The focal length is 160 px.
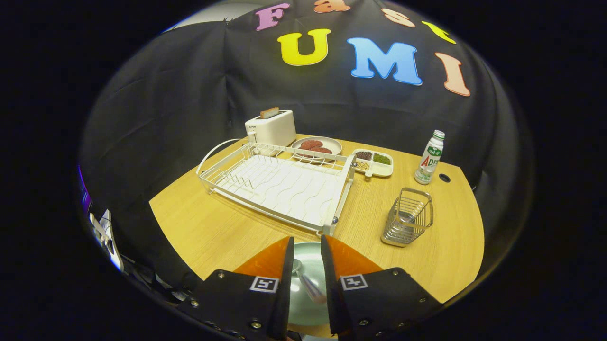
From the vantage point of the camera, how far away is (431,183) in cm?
40.4

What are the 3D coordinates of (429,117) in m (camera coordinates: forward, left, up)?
(0.494, -0.554, 0.312)

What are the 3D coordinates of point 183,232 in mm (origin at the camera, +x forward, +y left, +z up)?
(280, 325, -166)

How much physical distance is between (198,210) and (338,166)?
1.496 ft

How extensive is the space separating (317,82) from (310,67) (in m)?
0.105

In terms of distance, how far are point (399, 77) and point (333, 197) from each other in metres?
0.671

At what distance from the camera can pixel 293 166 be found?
49.6 cm

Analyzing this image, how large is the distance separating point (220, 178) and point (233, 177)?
0.051m

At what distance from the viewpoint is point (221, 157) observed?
0.596 meters

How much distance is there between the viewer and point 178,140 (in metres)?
0.588

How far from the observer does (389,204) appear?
0.352 meters

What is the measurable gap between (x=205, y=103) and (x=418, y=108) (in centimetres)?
110.2

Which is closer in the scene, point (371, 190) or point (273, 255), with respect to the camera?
point (273, 255)

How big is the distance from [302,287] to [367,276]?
201 mm

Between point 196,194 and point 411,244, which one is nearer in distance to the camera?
point 411,244

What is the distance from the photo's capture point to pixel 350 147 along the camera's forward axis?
624 mm

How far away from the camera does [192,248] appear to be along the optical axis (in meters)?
0.246

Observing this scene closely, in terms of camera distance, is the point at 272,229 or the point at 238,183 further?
the point at 238,183

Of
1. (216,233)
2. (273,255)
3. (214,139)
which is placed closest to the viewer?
(273,255)

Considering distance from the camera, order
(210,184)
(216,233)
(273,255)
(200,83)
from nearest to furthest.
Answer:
(273,255) < (216,233) < (210,184) < (200,83)

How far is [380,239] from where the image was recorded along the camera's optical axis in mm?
273

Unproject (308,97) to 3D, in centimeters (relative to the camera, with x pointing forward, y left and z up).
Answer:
(67.0, -0.4, 44.7)

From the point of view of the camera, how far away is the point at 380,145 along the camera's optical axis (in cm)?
69.0
